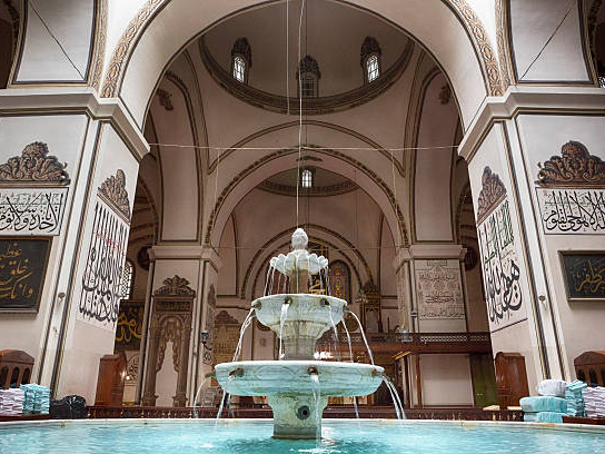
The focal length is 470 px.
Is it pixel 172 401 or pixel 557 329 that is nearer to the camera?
pixel 557 329

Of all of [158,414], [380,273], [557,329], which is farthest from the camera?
[380,273]

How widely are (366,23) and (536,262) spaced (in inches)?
344

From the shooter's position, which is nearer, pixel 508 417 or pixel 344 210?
pixel 508 417

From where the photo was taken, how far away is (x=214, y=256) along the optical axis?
1103 centimetres

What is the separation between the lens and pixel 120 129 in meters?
6.33

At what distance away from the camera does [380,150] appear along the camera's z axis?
457 inches

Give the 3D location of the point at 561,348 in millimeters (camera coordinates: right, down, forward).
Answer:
(2685, 1265, 4853)

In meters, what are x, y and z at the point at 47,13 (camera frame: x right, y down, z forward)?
(-3.51, -2.93, 6.39)

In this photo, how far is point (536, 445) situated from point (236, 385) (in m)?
1.74

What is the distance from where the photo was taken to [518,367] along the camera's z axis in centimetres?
522

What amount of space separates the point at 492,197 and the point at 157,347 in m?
7.54

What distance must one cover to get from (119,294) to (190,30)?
171 inches

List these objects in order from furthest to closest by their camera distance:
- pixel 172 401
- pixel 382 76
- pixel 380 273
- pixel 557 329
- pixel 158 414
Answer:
pixel 380 273, pixel 382 76, pixel 172 401, pixel 158 414, pixel 557 329

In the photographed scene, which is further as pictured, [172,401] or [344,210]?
[344,210]

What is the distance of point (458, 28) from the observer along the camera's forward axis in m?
6.80

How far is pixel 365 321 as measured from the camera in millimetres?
15753

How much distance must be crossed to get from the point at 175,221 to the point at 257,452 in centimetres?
903

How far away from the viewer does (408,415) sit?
5850 mm

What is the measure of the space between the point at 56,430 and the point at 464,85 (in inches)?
262

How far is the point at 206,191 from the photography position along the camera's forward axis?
36.5ft

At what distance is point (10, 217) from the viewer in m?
5.45

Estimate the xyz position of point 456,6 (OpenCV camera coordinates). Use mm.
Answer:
(2207, -3165, 6690)
